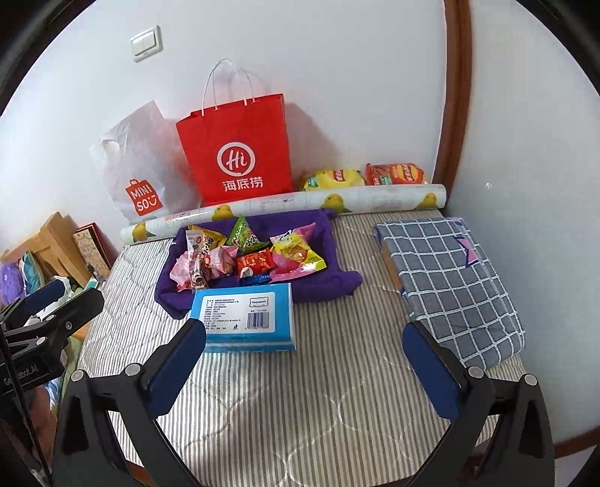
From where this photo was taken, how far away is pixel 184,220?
Around 48.8 centimetres.
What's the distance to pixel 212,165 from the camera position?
45.7 centimetres.
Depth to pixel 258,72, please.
About 40.7 centimetres from the camera.
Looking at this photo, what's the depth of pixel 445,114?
48.4 centimetres or so.
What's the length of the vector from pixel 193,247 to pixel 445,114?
It's about 73.1 centimetres.
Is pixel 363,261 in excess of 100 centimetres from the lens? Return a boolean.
False
